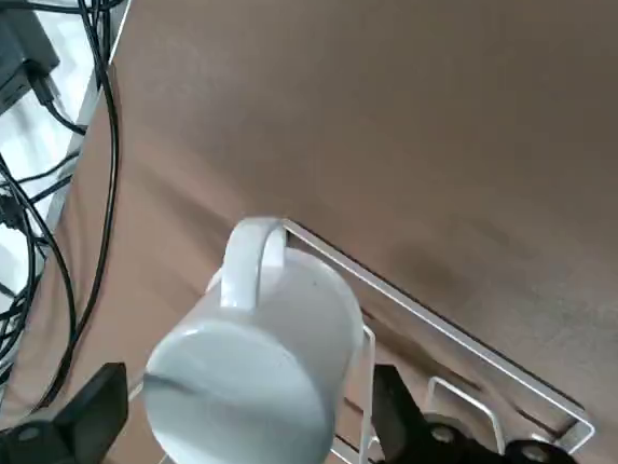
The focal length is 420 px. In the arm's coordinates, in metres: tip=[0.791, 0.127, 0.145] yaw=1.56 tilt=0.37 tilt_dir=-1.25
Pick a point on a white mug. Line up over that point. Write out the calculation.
White mug: pixel (245, 380)
Going straight down, the gripper lands at: (252, 370)
Error right in the image ≈ 0.008 m
Error up in the image ≈ 0.012 m (as if seen from straight overhead; perspective puts the point's pixel below the landing spot)
Image right, in the arm's axes = (cos(yaw), sin(yaw)) = (cos(1.56), sin(1.56)) = (0.011, 1.000)
Image up, in the arm's axes = (-sin(yaw), cos(yaw)) = (-1.000, 0.011)
Move = error right × image right + error up × image up = 0.008 × (0.011, 1.000) + 0.012 × (-1.000, 0.011) = (-0.012, 0.008) m
Target = tip + move = (0.791, 0.127) + (-0.012, 0.008) = (0.779, 0.135) m
Length of the move = √((-0.012)² + 0.008²) = 0.014 m
Lined up to begin with (within 0.02 m)? 0.014 < 0.02, so yes
